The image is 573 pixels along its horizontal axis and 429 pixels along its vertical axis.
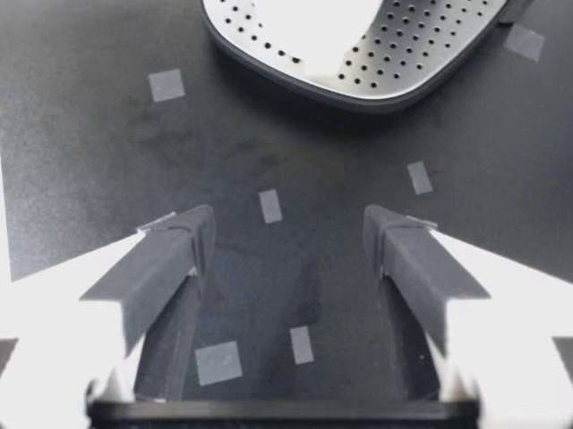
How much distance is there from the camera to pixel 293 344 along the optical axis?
1.018ft

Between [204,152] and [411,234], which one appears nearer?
[411,234]

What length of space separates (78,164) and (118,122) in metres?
0.035

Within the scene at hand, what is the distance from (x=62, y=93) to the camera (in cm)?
34.7

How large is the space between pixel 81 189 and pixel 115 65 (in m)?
0.081

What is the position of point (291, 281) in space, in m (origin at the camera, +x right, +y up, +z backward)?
(0.004, -0.033, -0.319)

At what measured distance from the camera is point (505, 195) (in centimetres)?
33.3

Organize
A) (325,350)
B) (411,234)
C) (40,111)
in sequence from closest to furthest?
1. (411,234)
2. (325,350)
3. (40,111)

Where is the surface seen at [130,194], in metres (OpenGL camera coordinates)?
(-0.089, 0.016, -0.331)

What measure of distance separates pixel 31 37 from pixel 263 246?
198 millimetres

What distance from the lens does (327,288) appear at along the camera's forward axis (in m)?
0.318

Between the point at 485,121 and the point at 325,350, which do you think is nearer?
the point at 325,350

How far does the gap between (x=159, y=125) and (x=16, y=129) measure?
0.281 ft

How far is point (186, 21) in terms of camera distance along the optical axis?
1.182ft

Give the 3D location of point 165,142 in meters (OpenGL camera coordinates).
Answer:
(-0.071, 0.048, -0.339)

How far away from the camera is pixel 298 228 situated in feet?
1.073

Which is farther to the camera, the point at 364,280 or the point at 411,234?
the point at 364,280

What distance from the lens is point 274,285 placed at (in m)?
0.318

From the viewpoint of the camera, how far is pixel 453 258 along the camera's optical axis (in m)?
0.085

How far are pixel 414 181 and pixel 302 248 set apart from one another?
78 millimetres

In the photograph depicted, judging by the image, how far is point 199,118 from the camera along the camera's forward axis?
344 mm

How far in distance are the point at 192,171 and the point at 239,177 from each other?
28 mm

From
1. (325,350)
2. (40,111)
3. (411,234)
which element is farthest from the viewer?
(40,111)
